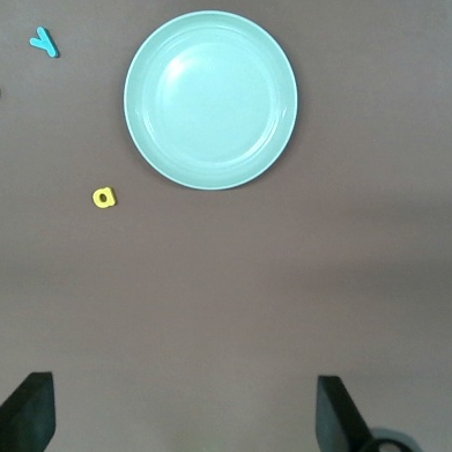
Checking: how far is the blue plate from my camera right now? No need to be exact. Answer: 21 in
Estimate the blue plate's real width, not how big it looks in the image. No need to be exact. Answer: 8 in
